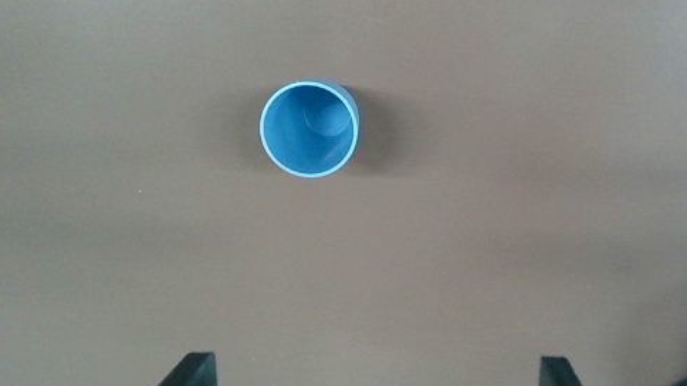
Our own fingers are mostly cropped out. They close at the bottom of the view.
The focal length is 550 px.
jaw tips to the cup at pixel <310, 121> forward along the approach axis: 39.0 cm.
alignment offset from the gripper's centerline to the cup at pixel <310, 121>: 9.3 cm to the left; 6.3 cm up.
